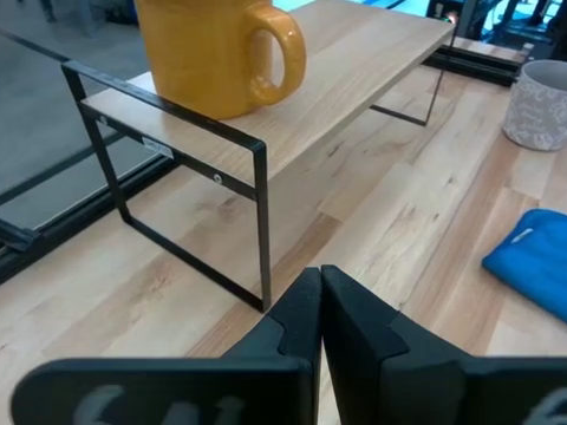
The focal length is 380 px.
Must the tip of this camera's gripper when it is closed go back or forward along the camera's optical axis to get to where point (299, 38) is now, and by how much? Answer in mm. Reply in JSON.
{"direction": "forward", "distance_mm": 152}

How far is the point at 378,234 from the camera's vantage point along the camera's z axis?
42.4 cm

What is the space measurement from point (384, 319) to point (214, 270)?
325 mm

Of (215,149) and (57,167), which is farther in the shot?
(57,167)

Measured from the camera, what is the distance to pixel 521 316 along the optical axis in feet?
1.157

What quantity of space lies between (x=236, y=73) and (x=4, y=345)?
11.92 inches

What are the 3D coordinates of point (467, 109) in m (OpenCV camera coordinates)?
(0.302, -0.170, 0.627)

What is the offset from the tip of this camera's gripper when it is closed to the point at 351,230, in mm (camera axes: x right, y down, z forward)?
(66, 0, 319)

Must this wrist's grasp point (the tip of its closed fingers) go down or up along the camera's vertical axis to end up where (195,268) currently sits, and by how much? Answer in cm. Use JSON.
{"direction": "down", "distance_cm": 3.7}

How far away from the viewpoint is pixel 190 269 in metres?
0.387

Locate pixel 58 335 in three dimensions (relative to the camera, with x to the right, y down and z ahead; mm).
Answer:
(-198, 109, 333)

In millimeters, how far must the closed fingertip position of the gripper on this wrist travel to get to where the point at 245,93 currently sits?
221

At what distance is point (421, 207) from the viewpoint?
45.7 cm

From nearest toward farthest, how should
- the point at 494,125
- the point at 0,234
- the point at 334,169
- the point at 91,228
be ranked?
1. the point at 0,234
2. the point at 91,228
3. the point at 334,169
4. the point at 494,125

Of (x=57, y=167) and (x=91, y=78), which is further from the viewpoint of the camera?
(x=57, y=167)

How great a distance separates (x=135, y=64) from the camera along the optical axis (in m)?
2.692

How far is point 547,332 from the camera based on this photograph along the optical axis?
0.341 m

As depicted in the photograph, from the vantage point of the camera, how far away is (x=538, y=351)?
0.328 m

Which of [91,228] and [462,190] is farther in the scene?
[462,190]

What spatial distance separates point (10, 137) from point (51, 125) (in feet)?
0.692

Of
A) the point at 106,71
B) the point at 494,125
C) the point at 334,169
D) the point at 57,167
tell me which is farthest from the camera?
the point at 106,71

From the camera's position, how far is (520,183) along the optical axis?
19.40 inches

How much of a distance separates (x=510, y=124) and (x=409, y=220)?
25.3 centimetres

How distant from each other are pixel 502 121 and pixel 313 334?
25.92 inches

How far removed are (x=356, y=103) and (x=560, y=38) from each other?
0.516 meters

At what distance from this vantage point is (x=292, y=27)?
0.258 meters

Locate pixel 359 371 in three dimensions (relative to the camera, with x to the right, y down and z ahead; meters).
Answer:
(0.014, 0.029, 0.068)
